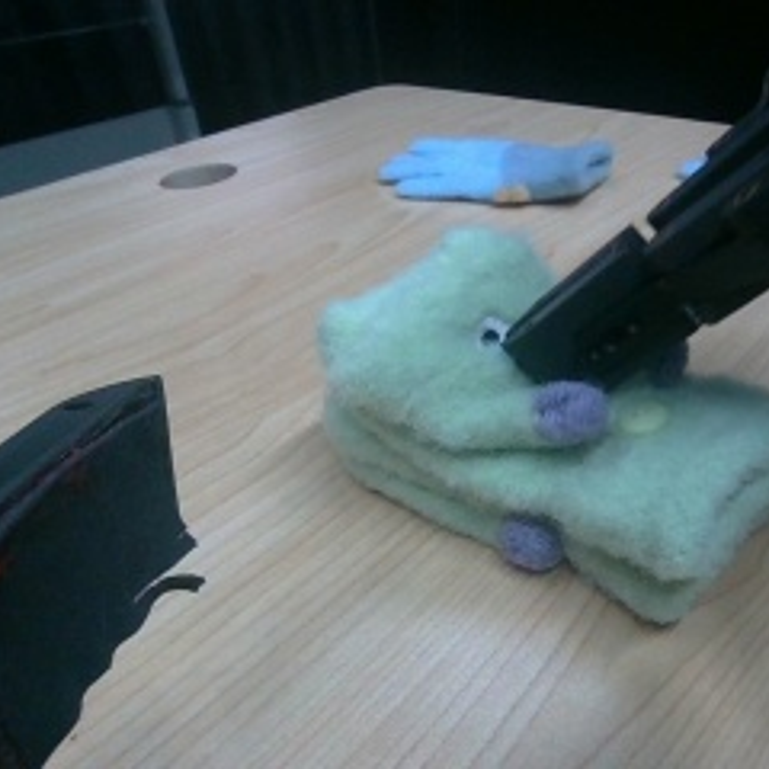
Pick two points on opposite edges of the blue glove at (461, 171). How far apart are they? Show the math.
True size ≈ 12.9 cm
Opposite edges: (379, 171), (607, 171)
Size in the image = 607 - 379 = 228 px
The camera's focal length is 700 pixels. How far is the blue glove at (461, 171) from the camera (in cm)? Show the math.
Distance from the camera = focal length · true size / size in the image = 700 · 12.9 / 228 = 39.6 cm
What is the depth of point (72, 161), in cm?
151.5
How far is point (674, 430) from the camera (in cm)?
15.6
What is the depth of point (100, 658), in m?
0.07
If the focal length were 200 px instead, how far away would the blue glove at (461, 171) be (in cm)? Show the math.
Distance from the camera = focal length · true size / size in the image = 200 · 12.9 / 228 = 11.3 cm
